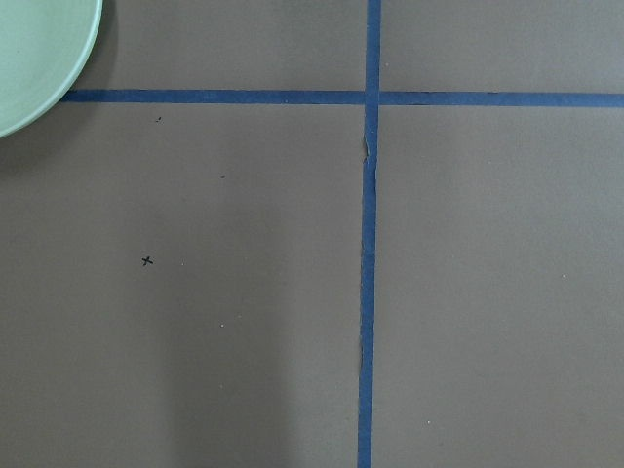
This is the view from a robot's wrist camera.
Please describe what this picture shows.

The picture shows a grey-brown surface crossed by two blue lines, with part of a pale green, rounded object at the upper left and a small dark cross mark on the left side.

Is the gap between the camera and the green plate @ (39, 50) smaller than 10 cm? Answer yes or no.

No.

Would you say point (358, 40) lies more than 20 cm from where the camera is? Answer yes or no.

Yes.

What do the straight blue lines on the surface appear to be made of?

Adhesive tape

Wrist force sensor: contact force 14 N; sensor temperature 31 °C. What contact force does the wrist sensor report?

14 N

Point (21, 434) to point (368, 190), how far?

About 32.4 cm.

